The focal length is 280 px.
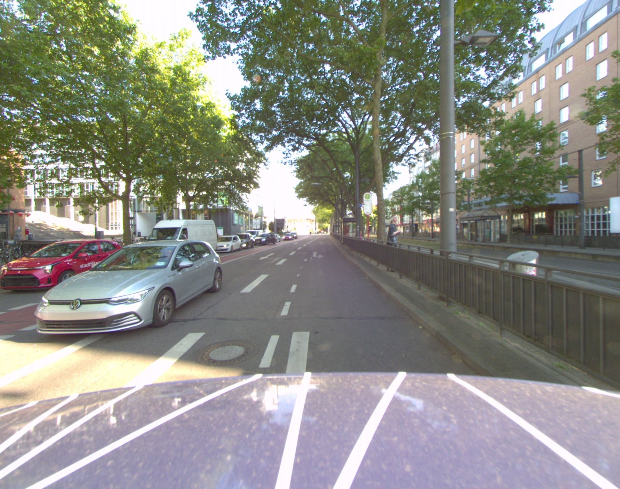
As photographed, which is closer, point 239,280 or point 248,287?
point 248,287

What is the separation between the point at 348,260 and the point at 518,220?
39.8 m

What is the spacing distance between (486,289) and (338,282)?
18.5ft

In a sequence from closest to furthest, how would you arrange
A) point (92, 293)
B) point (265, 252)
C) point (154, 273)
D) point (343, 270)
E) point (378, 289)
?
point (92, 293) < point (154, 273) < point (378, 289) < point (343, 270) < point (265, 252)

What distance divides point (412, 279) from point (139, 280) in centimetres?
570

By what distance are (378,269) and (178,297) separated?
7205mm

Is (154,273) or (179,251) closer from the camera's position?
(154,273)

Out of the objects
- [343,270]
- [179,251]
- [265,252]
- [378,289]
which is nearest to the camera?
[179,251]

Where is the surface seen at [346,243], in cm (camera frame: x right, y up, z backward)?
(306, 10, -2431)

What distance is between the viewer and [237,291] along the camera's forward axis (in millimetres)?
7980

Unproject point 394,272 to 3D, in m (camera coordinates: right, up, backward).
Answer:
(2.46, -0.82, -8.25)

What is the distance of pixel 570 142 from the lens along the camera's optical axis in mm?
32282

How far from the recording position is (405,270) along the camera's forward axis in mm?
7260

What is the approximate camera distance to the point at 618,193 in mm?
27338

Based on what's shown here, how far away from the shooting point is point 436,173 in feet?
124

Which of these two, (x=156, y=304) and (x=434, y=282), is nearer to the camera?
(x=156, y=304)

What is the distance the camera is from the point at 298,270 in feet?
39.8

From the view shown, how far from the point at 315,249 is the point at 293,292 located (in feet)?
56.5

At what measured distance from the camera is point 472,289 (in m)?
4.07

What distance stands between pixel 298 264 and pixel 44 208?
249 feet

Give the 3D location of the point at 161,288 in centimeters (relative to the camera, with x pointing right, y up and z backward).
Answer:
(-258, -75, -482)

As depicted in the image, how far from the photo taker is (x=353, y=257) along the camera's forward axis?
15.5m

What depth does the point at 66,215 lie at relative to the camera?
6132cm
